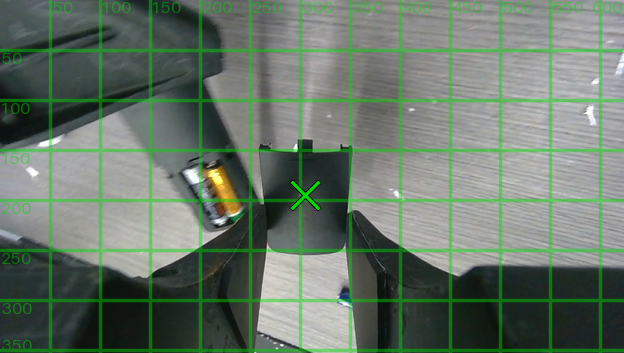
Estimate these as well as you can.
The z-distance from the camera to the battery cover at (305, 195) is 13.6 centimetres.
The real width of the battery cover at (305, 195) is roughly 3.7 centimetres.
